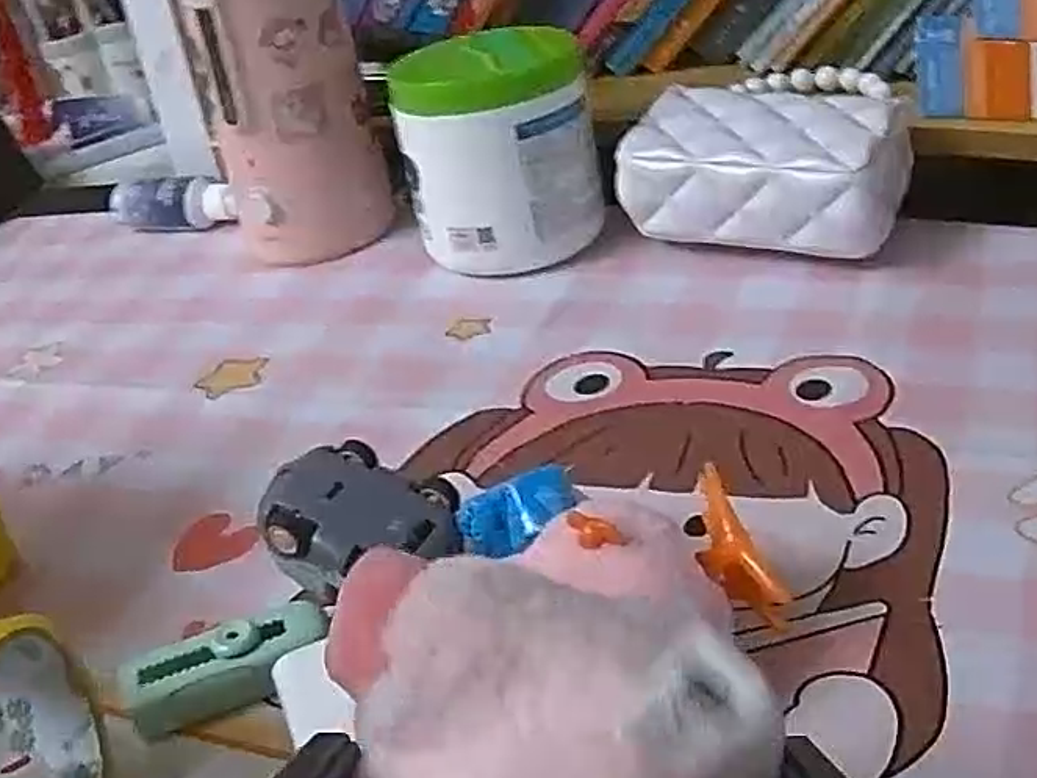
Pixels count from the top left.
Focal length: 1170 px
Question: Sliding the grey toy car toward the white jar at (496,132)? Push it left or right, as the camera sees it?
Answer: Right

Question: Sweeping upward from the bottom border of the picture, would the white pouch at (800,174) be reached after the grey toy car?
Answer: Yes

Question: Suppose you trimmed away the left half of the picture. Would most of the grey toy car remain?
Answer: No

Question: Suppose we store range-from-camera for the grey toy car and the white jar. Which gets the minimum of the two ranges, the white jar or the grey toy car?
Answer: The grey toy car

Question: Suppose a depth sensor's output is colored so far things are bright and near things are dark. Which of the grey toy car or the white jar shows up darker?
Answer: The grey toy car

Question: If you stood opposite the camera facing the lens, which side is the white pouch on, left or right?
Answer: Left

